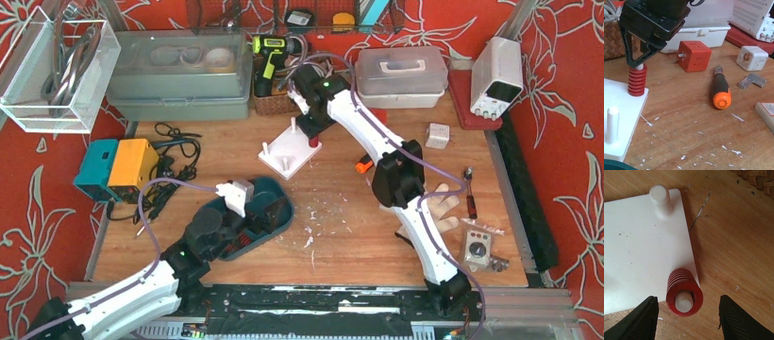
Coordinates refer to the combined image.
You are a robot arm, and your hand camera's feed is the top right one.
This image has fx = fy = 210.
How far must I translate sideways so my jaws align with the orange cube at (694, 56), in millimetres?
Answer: right by 32
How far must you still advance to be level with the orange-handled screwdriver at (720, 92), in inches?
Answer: 10.8
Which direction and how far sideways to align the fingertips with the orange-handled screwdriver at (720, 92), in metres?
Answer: right by 0.074
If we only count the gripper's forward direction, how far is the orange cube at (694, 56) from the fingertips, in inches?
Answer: 15.6
